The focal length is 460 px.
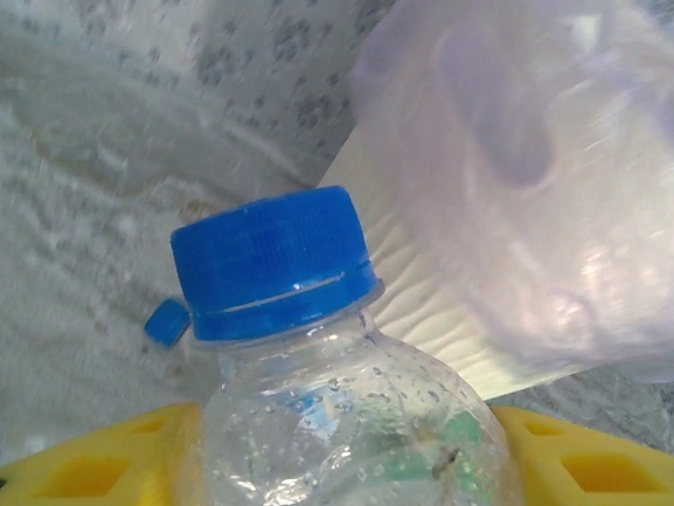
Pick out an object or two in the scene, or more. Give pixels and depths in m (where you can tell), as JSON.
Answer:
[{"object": "clear bottle", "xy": [344, 436]}, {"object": "blue cap", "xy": [273, 262], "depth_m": 0.067}]

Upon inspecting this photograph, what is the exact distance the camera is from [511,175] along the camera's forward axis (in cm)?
18.4

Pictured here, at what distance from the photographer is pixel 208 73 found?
48.5cm

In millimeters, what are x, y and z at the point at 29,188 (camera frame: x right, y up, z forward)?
(-232, 48, 344)

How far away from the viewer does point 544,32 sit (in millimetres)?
165

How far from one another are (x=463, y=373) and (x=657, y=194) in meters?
0.157

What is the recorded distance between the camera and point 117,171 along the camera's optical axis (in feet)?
1.287

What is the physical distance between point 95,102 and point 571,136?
409 mm

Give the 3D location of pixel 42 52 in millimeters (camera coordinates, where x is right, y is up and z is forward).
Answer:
(-270, 184, 418)

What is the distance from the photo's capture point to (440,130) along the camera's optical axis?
20.3cm

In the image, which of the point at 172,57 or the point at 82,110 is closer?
the point at 82,110

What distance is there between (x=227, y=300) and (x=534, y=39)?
15.7 cm

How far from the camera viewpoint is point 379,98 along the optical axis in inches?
9.48

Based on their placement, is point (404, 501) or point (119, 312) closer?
point (404, 501)

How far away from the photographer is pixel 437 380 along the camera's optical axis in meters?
0.078

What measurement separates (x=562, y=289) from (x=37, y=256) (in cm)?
33.4

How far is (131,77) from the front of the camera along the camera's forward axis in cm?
45.9

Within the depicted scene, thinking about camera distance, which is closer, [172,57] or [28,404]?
[28,404]
